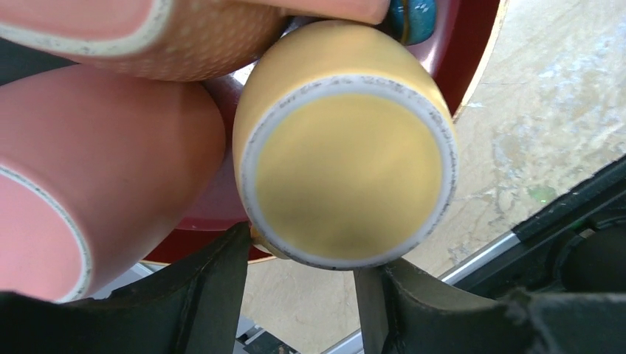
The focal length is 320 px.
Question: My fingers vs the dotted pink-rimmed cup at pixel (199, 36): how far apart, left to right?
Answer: 0.021 meters to the left

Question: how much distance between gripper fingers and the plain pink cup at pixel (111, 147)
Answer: 0.083 meters

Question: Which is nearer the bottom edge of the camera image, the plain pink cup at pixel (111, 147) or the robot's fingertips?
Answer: the robot's fingertips

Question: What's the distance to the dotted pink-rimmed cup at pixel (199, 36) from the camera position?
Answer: 0.077 meters

